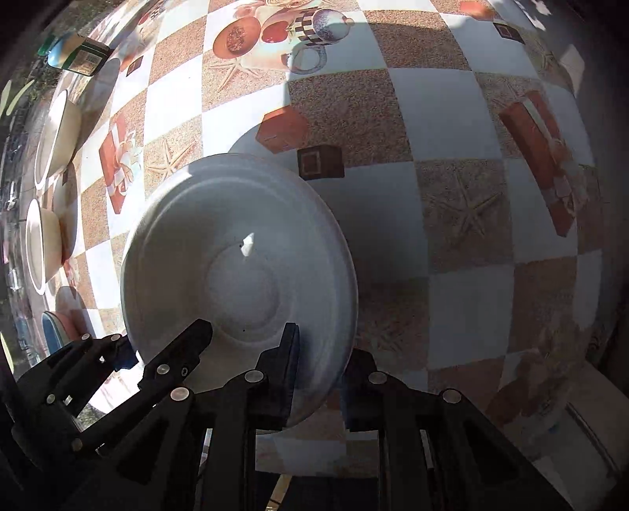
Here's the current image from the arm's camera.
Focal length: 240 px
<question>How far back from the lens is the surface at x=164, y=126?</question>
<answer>17.2 centimetres</answer>
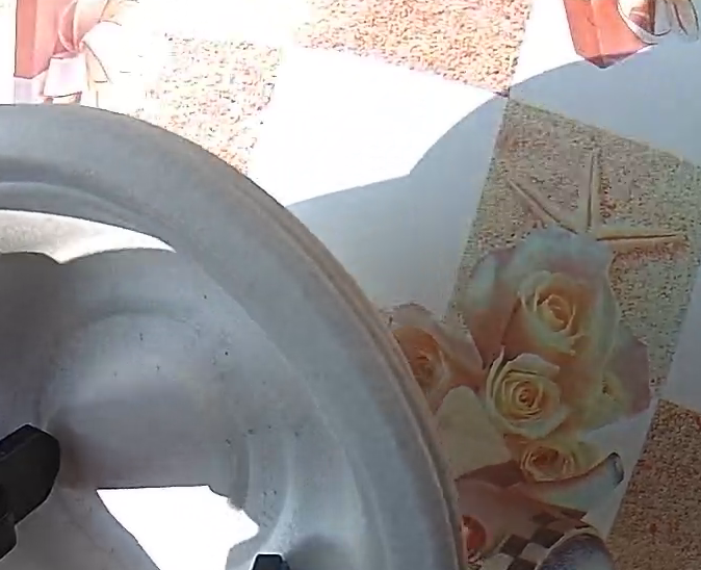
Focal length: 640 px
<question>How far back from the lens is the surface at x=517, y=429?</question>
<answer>16.7 centimetres</answer>
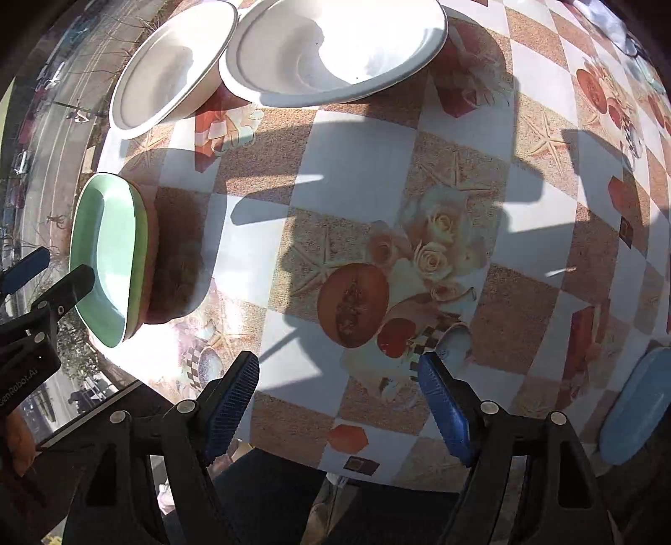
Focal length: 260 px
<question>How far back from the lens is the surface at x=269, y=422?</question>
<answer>19.3 centimetres</answer>
